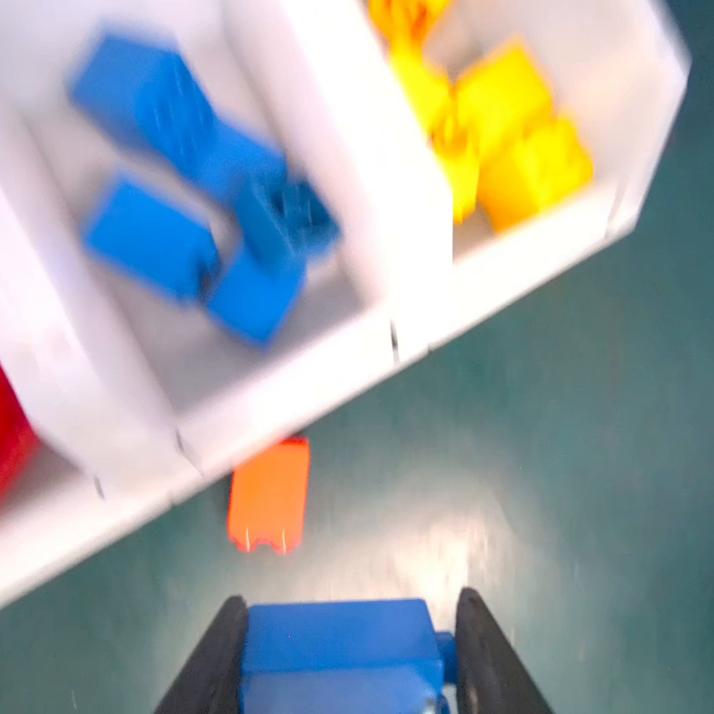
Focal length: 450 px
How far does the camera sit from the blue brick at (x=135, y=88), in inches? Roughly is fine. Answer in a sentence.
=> In this image, the depth of the blue brick at (x=135, y=88) is roughly 6 in.
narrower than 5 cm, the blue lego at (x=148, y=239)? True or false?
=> true
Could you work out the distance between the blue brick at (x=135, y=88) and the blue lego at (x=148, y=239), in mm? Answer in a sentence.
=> The direct distance between the blue brick at (x=135, y=88) and the blue lego at (x=148, y=239) works out to 50 mm.
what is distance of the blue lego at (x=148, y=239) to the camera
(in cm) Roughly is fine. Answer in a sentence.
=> The depth of the blue lego at (x=148, y=239) is 17 cm.
